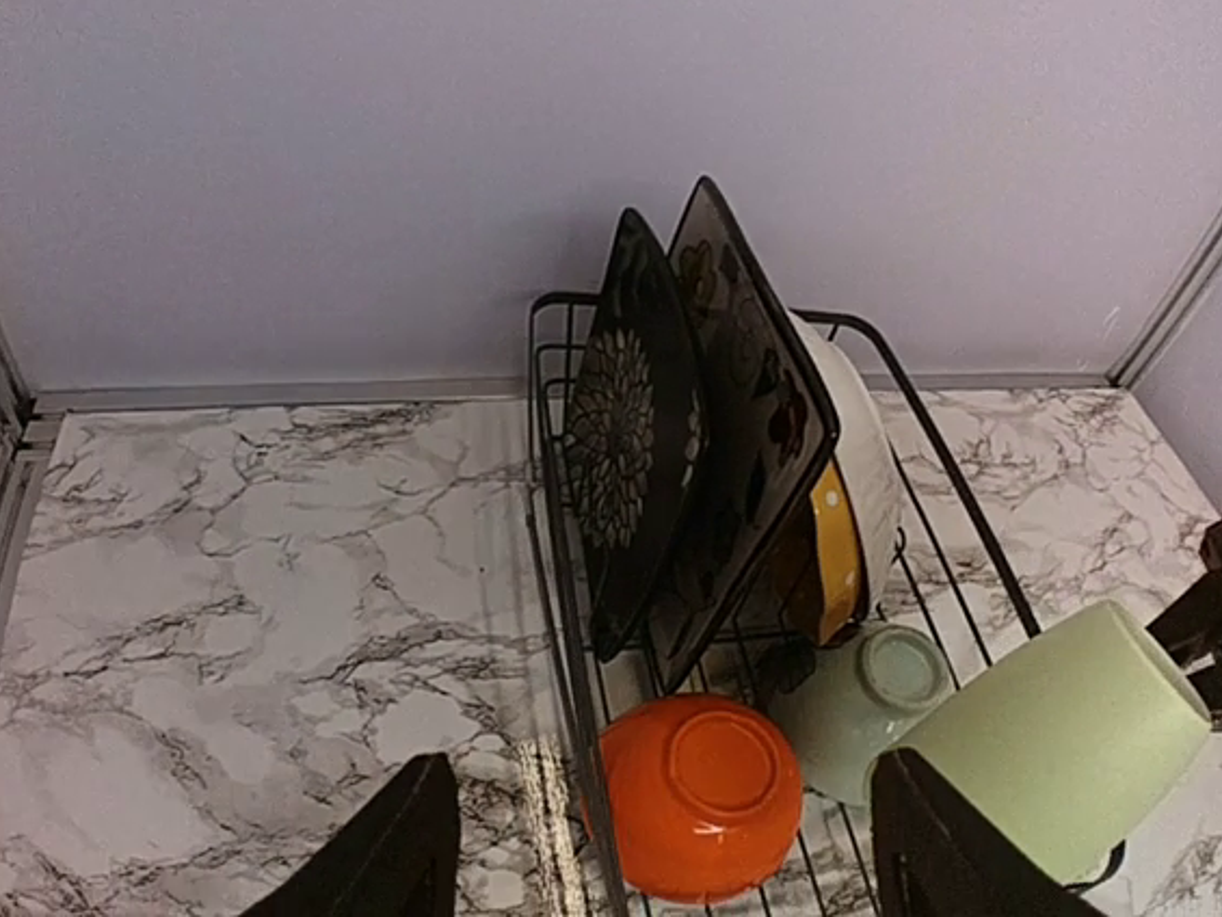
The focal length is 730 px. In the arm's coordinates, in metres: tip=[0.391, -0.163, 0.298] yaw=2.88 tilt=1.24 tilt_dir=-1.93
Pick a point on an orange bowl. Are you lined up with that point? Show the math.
Orange bowl: at (704, 781)
Going straight down, the gripper lands: below the picture
Gap right in the picture ~ 0.073 m
Gap up in the picture ~ 0.074 m
Picture right, in the arm's axes = (cos(yaw), sin(yaw)) = (cos(2.88), sin(2.88)) = (-0.966, 0.259)
Picture up, in the arm's axes = (-sin(yaw), cos(yaw)) = (-0.259, -0.966)
Move = gap right * picture right + gap up * picture up = 0.073 * (-0.966, 0.259) + 0.074 * (-0.259, -0.966) = (-0.090, -0.053) m
New position = tip + move = (0.391, -0.163) + (-0.090, -0.053) = (0.301, -0.216) m
Length of the move = sqrt((-0.090)**2 + (-0.053)**2) = 0.104 m
Lined up (within 0.02 m)? 0.104 >= 0.02, so no
